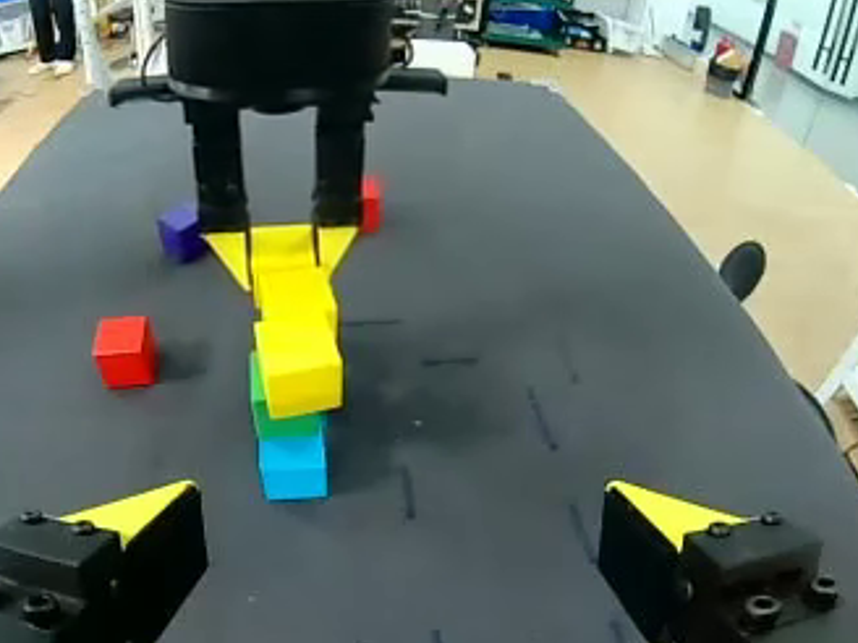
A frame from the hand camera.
With the gripper camera view in mind, would the yellow cube @ column 296, row 354 be wider than 0.6in?
=> yes
Is the yellow cube @ column 296, row 354 found to the left or right of the red cube @ column 124, row 348 in this wrist-cam image?
=> right
Which is it in the photo: is the green cube @ column 296, row 432 to the left or to the right of the red cube @ column 124, row 348?
=> right
Which way, closer to the camera or farther from it, must the yellow cube @ column 296, row 354 be carried to arrive at the purple cube @ column 181, row 231?
=> farther
